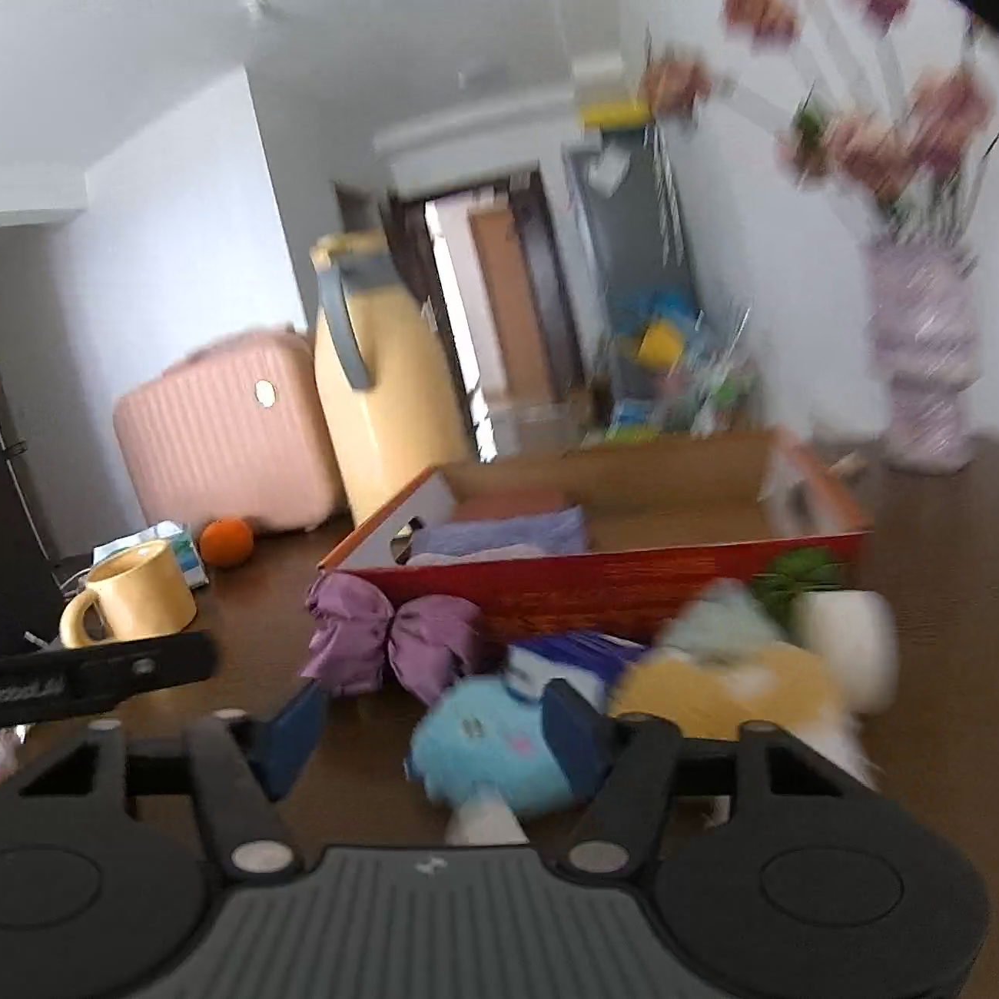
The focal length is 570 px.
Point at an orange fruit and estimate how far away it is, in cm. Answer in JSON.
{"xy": [225, 542], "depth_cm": 61.0}
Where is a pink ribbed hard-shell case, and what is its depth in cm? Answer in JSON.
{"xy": [225, 460], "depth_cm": 64.1}
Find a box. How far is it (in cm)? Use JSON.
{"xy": [625, 585], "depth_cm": 29.2}
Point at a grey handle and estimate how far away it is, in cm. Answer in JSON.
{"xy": [341, 328], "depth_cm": 46.8}
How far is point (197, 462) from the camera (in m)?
0.65
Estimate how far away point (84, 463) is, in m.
3.42
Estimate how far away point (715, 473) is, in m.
0.45
